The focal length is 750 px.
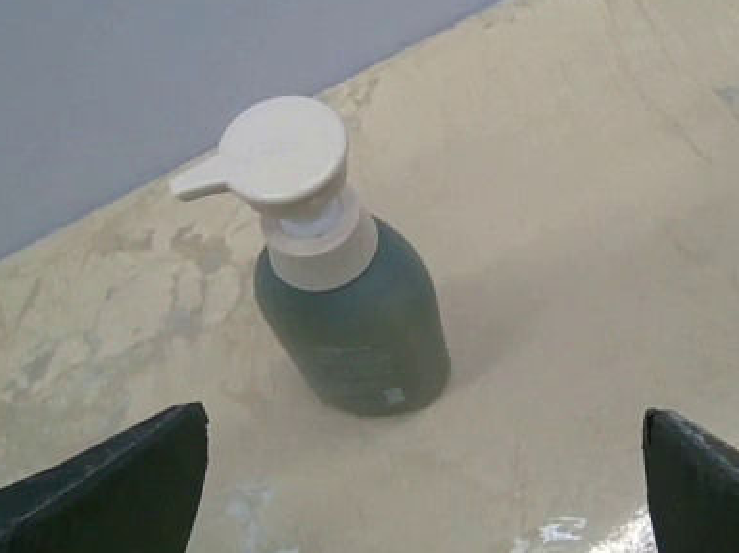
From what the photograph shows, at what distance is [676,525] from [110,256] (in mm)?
472

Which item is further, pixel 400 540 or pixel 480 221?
pixel 480 221

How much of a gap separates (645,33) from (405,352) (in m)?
0.340

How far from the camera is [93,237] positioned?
0.541 metres

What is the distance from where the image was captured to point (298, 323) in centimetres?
34.1

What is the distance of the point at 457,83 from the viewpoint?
553 mm

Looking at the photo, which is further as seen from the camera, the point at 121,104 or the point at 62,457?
the point at 121,104

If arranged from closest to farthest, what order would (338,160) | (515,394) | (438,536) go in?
(338,160) < (438,536) < (515,394)

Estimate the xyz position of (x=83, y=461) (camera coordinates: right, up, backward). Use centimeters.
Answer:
(-4.2, -2.7, -11.4)

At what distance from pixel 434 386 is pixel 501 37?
0.294 m

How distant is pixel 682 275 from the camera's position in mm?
442

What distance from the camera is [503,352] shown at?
43.9 centimetres

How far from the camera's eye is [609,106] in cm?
51.7

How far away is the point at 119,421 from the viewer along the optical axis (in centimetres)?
46.5

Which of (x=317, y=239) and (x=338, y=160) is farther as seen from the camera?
(x=317, y=239)

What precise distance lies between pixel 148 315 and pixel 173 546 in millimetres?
381

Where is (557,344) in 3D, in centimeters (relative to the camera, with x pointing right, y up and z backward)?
(11.2, -4.0, -43.5)

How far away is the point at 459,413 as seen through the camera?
42.6 centimetres

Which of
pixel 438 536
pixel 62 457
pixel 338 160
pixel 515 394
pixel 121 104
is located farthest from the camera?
pixel 121 104

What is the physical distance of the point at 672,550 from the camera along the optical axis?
0.121 metres

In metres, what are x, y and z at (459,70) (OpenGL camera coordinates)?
(0.068, 0.154, -0.559)

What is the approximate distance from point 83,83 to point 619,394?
0.369 metres

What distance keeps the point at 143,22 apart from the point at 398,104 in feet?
0.587
